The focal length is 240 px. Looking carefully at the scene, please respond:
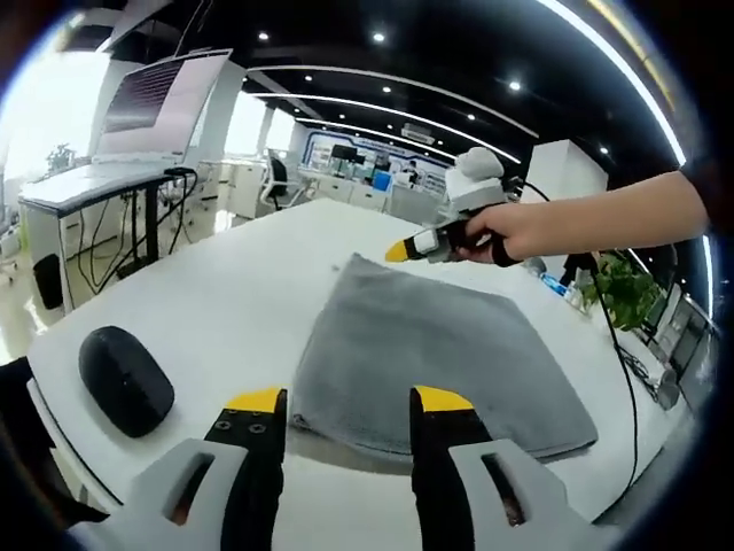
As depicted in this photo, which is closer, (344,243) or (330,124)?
(344,243)

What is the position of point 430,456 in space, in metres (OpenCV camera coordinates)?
(0.024, 0.059, 0.062)

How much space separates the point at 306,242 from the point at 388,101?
5266mm

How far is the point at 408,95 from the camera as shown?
3.645 meters

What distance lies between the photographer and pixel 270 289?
282 mm

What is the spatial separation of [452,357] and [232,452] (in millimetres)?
250

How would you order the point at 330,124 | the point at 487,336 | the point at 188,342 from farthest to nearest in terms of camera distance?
the point at 330,124
the point at 487,336
the point at 188,342

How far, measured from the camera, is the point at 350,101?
14.385 feet

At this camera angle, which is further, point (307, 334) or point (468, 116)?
point (468, 116)

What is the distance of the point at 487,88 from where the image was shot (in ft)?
7.825

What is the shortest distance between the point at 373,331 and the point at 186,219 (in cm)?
312.5

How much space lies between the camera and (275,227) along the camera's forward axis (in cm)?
50.9

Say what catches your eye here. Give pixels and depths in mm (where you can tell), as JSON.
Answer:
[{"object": "grey towel", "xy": [436, 356], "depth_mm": 248}, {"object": "black mouse", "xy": [124, 379]}, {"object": "white desk", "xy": [229, 297], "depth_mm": 242}]

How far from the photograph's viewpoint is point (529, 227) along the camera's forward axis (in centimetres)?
19.1

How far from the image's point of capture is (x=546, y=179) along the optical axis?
8.901 ft

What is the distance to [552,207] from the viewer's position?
0.169m

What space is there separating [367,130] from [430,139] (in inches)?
62.31

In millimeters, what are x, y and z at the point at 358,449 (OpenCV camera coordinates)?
(0, 107, 127)
